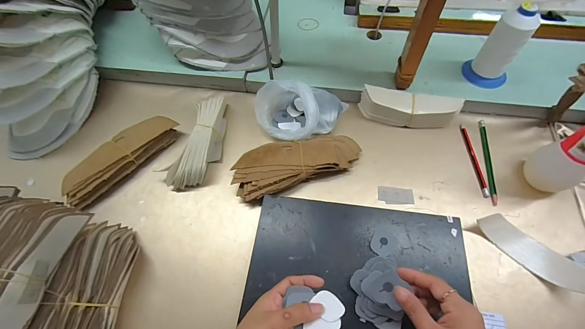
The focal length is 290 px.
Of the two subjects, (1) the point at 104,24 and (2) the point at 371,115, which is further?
(1) the point at 104,24

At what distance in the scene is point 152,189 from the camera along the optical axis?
49.5cm

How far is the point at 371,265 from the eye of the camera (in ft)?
1.268

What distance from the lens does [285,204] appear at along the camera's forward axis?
1.484 ft

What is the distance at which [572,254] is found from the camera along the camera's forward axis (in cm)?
41.0

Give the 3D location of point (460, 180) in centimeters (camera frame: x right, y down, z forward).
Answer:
(28.5, 2.8, 48.6)

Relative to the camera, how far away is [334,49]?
2.032 feet

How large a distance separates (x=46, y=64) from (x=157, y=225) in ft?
1.149

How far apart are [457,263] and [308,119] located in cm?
31.2

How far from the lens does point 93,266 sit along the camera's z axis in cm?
38.0

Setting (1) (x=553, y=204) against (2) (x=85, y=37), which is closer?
(1) (x=553, y=204)

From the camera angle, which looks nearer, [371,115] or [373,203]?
[373,203]

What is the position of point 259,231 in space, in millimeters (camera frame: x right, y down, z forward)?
(-49, 101, 429)

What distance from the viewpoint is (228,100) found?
0.595 metres

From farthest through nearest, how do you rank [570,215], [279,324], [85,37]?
[85,37], [570,215], [279,324]

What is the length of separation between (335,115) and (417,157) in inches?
6.48

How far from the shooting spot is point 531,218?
44.9 cm

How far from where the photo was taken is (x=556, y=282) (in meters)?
0.393

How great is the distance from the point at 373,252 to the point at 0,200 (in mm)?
514

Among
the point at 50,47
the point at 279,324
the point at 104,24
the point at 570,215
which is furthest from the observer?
the point at 104,24

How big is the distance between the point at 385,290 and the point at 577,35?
701 mm

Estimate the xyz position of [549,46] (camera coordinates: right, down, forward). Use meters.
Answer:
(0.519, -0.239, 0.578)

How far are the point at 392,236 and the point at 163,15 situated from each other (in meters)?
0.558
